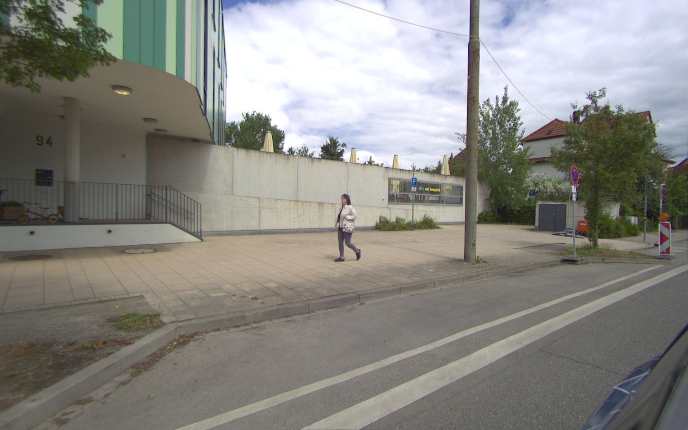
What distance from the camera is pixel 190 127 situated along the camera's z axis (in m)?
12.0

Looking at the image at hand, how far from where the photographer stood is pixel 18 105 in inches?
379

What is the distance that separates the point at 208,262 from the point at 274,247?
2.48 meters

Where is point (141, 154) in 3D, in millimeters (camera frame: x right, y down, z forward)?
(-6983, -1901, 12517)

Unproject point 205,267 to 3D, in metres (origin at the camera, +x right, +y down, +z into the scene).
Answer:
(-2.69, 1.09, 7.15)

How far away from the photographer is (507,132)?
1111 inches

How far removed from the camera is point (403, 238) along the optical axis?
1400cm

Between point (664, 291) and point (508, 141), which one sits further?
point (508, 141)

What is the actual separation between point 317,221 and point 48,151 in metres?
9.49

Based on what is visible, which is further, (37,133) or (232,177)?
(232,177)

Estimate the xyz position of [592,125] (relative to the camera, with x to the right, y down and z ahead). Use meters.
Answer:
(9.16, -2.97, 12.90)

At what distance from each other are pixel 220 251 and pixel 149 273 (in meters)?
2.62

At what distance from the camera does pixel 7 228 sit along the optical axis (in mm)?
7930

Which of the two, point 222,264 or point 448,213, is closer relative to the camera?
point 222,264

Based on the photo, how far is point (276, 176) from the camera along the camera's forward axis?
1603 cm

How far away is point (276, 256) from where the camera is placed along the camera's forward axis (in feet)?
28.1

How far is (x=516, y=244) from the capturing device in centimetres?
1376

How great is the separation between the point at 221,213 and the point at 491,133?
23.6 metres

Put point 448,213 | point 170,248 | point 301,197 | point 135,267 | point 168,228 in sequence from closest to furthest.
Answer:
1. point 135,267
2. point 170,248
3. point 168,228
4. point 301,197
5. point 448,213

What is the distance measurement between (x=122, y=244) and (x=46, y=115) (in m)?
4.94

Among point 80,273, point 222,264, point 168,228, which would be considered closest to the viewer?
point 80,273

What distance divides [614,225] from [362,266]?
18.3m

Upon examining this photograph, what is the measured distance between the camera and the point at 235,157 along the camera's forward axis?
48.4 ft
